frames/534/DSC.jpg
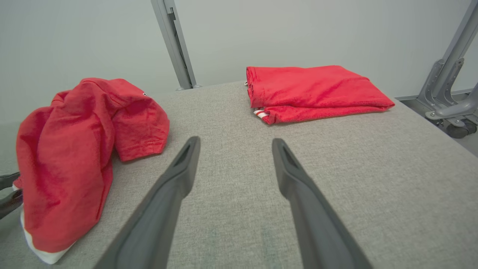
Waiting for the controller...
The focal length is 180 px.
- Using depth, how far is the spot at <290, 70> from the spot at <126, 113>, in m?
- Approx. 0.294m.
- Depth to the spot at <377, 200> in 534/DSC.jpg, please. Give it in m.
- Approx. 0.169m.
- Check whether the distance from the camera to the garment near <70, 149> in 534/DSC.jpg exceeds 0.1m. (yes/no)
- Yes.
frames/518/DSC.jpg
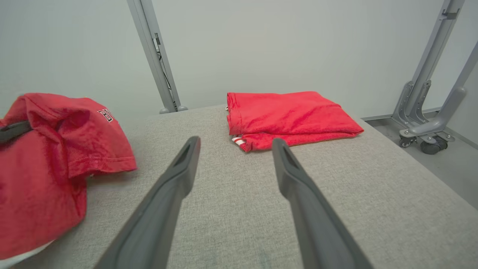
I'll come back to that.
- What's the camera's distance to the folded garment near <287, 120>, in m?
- Approx. 0.292m.
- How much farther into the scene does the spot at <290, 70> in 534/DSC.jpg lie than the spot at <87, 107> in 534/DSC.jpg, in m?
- Approx. 0.166m.
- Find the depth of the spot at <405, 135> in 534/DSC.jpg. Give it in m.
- Approx. 0.227m.
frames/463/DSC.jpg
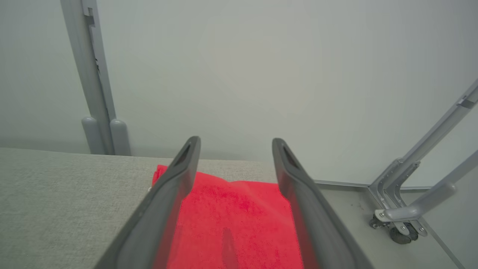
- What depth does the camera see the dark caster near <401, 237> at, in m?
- Approx. 0.567m.
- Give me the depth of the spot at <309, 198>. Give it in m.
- Approx. 0.069m.
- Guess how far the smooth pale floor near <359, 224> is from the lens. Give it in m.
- Approx. 0.626m.
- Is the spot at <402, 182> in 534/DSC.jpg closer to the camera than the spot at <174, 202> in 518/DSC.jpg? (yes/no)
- No.
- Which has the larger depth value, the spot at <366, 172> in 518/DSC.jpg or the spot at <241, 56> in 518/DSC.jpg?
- The spot at <241, 56> in 518/DSC.jpg.
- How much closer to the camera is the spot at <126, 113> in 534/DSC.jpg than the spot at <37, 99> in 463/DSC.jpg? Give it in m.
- 0.189m.
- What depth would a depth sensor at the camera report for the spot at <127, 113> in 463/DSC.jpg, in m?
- Approx. 0.463m.
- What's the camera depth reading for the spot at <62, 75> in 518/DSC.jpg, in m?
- Approx. 0.578m.
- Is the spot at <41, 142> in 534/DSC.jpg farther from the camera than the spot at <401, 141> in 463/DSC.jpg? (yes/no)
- No.
